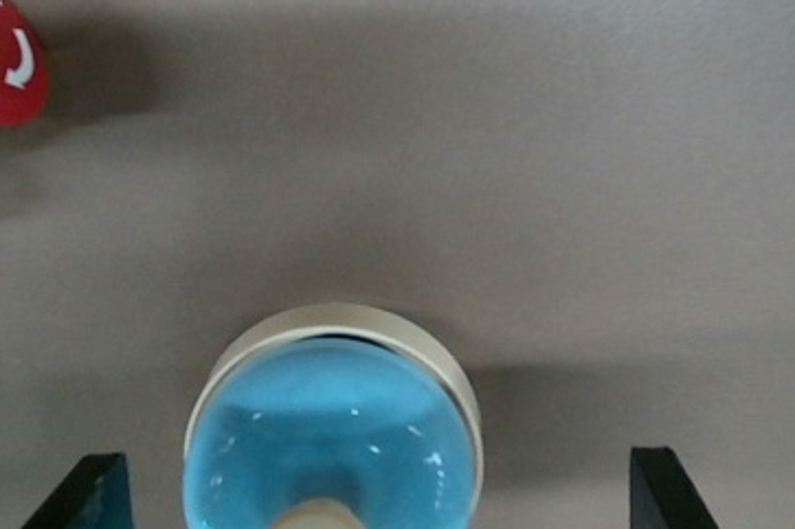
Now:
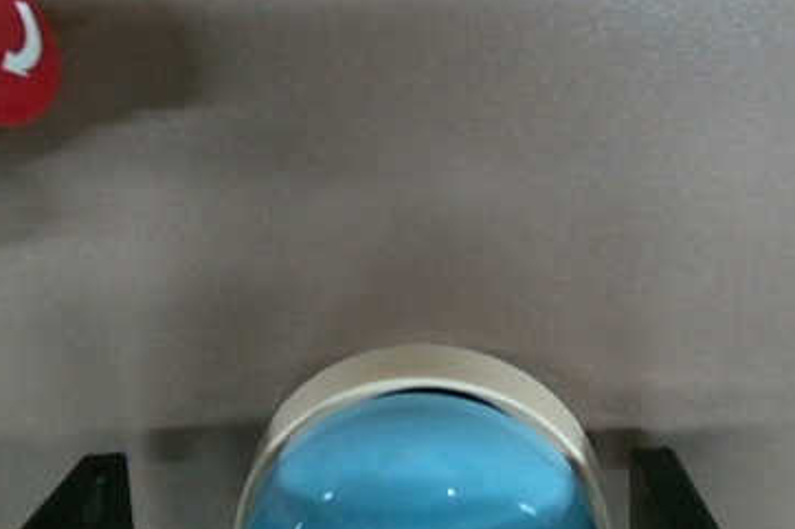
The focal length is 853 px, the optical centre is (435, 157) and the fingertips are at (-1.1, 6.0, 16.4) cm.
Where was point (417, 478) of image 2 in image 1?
[322, 399]
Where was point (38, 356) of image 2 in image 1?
[23, 310]
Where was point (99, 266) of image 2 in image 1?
[74, 238]
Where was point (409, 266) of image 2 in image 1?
[326, 239]
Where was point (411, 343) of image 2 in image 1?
[328, 301]
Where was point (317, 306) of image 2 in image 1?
[252, 271]
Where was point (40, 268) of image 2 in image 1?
[26, 239]
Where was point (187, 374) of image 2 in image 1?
[145, 326]
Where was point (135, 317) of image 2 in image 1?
[102, 279]
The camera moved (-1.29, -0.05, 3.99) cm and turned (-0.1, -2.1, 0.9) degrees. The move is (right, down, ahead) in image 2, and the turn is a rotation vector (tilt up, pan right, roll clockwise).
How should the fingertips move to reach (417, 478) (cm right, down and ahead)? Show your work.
In image 1: (322, 399)
Lens distortion: small
With the camera's turn undone = (322, 399) rotated by (0.1, 2.1, -0.9) degrees = (357, 398)
Disparity in y = 398 - 478 = -80 px
Pixels from centre = 398 - 157 = 241 px
Depth = (focal length * move down - pixels from centre * move ahead) / disparity = (853 * (-0.05) - 241 * 3.99) / (-80) = (-42.65 - 961.59) / (-80) = -1004.24 / (-80) = 12.6 cm
Right of the camera = (x - centre x) * depth / focal length = (417 - 435) * 12.6 / 853 = -0.3 cm
Down from the camera = (y - centre y) * depth / focal length = (478 - 157) * 12.6 / 853 = 4.7 cm
Offset = (right, down, depth) - fingertips = (-0.3, 4.7, 12.6) - (-1.1, 6.0, 16.4) = (0.8, -1.3, -3.8) cm
Would closing now pinch that exact spot? maybe
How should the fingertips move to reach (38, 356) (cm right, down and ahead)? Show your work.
In image 1: (23, 310)
Lens distortion: small
With the camera's turn undone = (23, 310) rotated by (0.1, 2.1, -0.9) degrees = (63, 312)
Disparity in y = 312 - 356 = -44 px
Pixels from centre = 312 - 157 = 155 px
Depth = (focal length * move down - pixels from centre * move ahead) / disparity = (853 * (-0.05) - 155 * 3.99) / (-44) = (-42.65 - 618.45) / (-44) = -661.1 / (-44) = 15.0 cm
Right of the camera = (x - centre x) * depth / focal length = (38 - 435) * 15.0 / 853 = -7.0 cm
Down from the camera = (y - centre y) * depth / focal length = (356 - 157) * 15.0 / 853 = 3.5 cm
Offset = (right, down, depth) - fingertips = (-7.0, 3.5, 15.0) - (-1.1, 6.0, 16.4) = (-5.9, -2.5, -1.4) cm
Would closing now pinch that exact spot? no
